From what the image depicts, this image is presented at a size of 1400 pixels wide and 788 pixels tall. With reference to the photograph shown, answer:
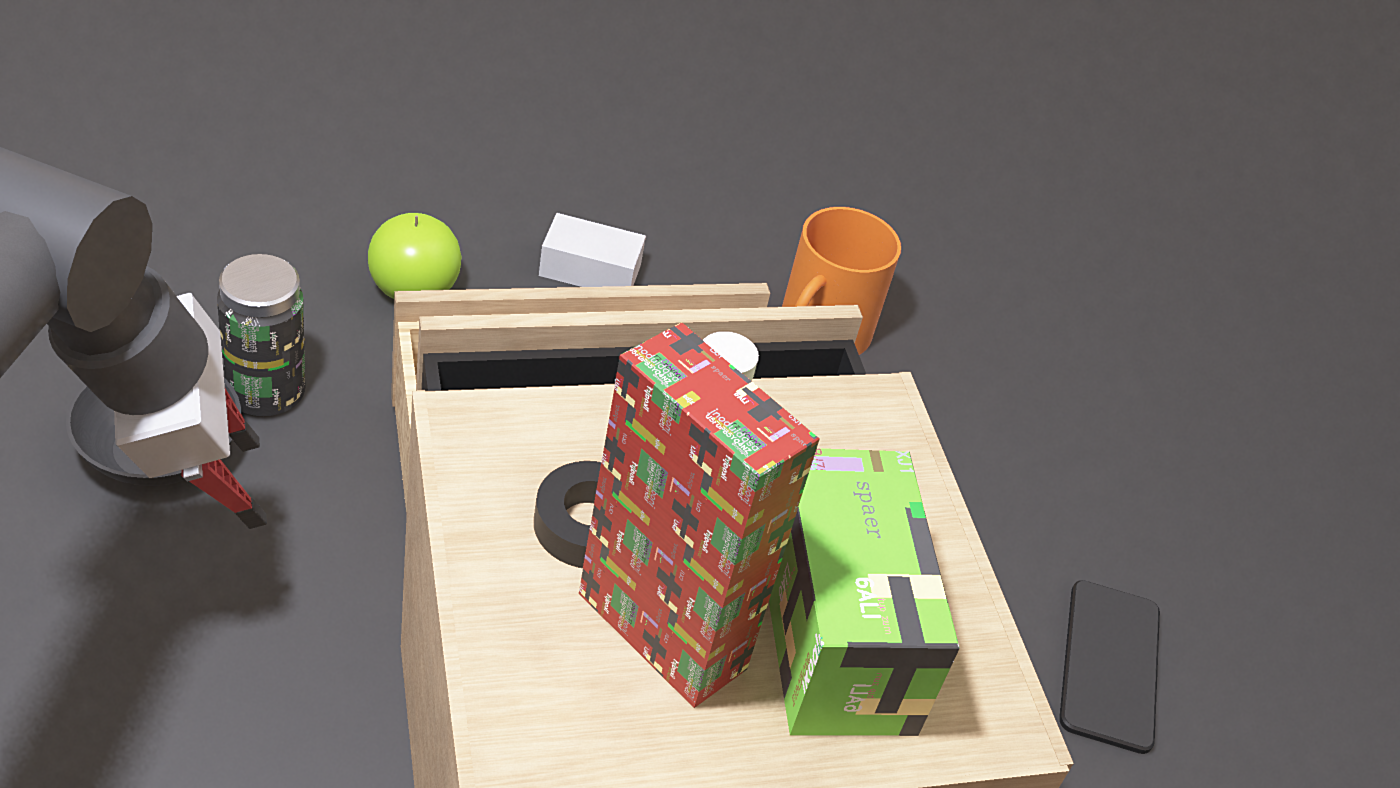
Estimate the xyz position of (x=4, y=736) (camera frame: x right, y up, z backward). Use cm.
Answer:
(-44.6, -22.0, -101.1)

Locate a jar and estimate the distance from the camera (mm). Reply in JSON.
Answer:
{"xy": [262, 333], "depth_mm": 1165}

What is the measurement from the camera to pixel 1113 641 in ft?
3.945

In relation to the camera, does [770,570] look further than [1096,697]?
No

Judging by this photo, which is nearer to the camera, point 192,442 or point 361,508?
point 192,442

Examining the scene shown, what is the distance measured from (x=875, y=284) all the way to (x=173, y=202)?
2.036 feet

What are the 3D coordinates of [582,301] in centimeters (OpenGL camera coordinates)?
(-9.0, 7.1, -121.1)

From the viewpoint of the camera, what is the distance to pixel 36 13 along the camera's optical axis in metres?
1.552

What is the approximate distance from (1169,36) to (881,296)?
2.451 feet

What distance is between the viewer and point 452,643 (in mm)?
807

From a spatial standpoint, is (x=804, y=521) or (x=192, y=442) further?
(x=192, y=442)

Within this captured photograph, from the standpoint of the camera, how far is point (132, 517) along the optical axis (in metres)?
1.147

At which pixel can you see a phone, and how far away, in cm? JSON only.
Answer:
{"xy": [1111, 667], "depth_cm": 118.4}

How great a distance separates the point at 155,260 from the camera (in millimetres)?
1337

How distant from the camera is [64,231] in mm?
774

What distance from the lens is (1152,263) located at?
1.559 metres

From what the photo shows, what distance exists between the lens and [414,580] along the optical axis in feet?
3.164

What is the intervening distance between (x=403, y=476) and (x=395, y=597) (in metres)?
0.103

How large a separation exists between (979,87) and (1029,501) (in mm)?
606
